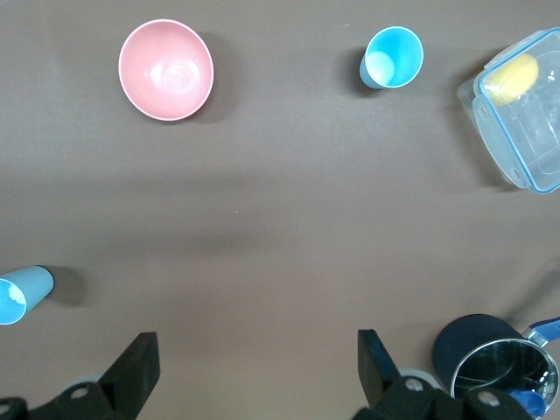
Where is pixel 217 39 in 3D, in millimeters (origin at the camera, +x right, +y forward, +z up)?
(-98, 511, 261)

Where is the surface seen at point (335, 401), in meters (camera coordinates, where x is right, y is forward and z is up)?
(0.103, 0.647, -0.365)

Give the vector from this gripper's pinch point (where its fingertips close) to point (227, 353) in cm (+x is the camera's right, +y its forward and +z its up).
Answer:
(-9.1, 46.2, -20.5)

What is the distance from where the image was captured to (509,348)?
0.570 m

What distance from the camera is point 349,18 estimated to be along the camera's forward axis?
1.652 feet

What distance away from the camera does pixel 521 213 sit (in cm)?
56.5

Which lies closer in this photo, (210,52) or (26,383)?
(210,52)

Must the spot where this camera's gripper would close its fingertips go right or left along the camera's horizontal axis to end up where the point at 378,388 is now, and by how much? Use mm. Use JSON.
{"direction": "right", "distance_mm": 44}

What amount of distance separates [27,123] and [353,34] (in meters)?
0.532

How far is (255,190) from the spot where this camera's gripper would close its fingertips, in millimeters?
408

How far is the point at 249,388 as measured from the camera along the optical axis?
0.642m

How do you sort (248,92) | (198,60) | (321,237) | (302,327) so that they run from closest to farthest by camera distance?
(198,60)
(248,92)
(321,237)
(302,327)

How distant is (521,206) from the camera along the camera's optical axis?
0.562 metres

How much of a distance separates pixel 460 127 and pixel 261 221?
1.166ft

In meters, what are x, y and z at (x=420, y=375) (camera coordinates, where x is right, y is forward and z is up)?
(0.260, 0.632, -0.309)

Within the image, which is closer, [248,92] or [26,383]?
[248,92]

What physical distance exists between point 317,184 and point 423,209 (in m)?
0.183

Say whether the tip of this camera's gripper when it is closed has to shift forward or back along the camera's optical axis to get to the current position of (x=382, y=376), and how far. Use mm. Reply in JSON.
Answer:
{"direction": "back", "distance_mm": 50}

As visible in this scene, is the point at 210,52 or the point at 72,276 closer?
the point at 210,52

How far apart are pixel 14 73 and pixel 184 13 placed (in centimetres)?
28.2

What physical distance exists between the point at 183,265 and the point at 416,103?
1.539ft

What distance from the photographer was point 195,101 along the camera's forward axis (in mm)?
503

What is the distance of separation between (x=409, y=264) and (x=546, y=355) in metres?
0.245

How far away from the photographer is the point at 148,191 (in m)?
0.561

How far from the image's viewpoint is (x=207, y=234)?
1.892ft

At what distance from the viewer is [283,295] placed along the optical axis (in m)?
0.600

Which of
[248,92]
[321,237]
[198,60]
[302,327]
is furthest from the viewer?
[302,327]
